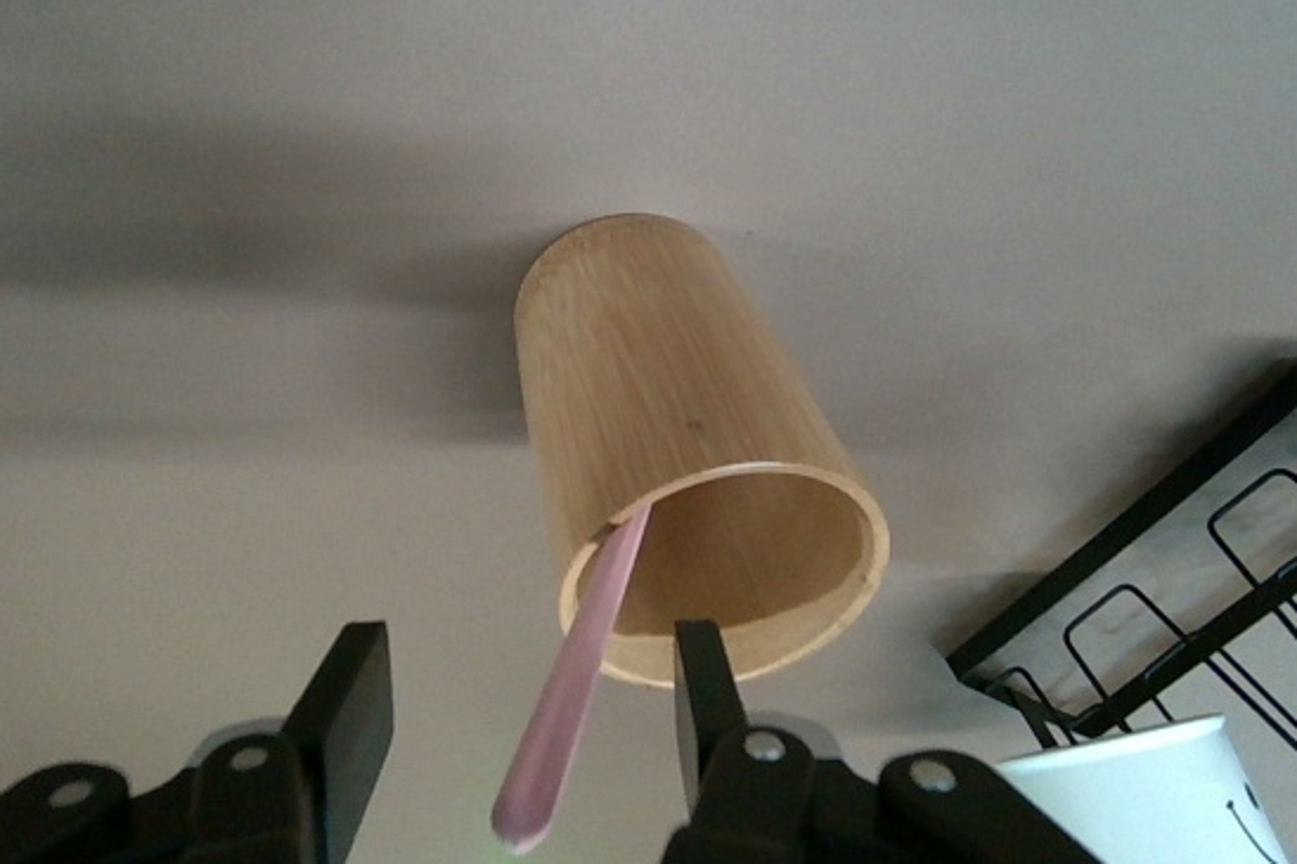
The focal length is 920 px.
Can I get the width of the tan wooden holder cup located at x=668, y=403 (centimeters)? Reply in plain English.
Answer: The span of the tan wooden holder cup located at x=668, y=403 from edge to edge is 7.6cm.
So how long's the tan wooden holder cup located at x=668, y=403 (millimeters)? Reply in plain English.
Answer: From one end to the other, the tan wooden holder cup located at x=668, y=403 is roughly 141mm.
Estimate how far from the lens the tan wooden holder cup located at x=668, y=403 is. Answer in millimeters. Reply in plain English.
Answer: The estimated depth of the tan wooden holder cup located at x=668, y=403 from the camera is 219mm.
